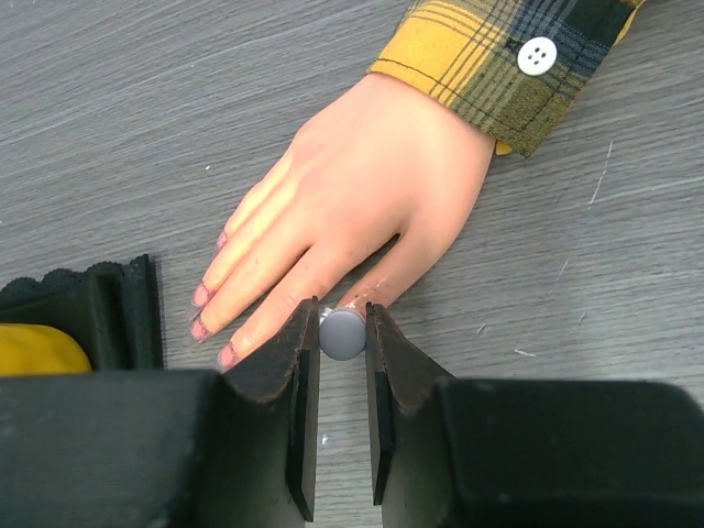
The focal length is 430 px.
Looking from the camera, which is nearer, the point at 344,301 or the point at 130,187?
the point at 344,301

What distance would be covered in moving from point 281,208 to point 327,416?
95mm

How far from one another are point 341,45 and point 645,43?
0.446 feet

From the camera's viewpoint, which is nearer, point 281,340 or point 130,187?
point 281,340

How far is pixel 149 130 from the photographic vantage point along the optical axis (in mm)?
247

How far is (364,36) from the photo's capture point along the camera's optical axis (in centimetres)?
21.6

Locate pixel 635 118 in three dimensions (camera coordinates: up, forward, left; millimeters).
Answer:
(60, 176, -116)

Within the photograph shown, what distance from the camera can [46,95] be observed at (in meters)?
0.28

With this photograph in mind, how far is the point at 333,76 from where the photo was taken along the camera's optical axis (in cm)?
21.8

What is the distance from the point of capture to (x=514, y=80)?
151 mm

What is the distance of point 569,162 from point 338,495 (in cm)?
17.5

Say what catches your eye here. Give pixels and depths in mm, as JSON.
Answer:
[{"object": "grey table", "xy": [133, 99], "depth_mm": 254}, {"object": "grey round cap", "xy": [342, 336], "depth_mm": 129}]

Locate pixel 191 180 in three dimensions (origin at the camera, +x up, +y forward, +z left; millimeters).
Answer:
(45, 234, 88)

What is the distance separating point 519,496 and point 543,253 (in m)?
0.16

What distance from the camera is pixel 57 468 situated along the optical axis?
0.03 metres

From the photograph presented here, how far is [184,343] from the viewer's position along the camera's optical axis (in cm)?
22.0

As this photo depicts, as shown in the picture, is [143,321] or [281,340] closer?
[281,340]

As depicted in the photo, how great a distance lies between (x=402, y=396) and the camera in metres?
0.07
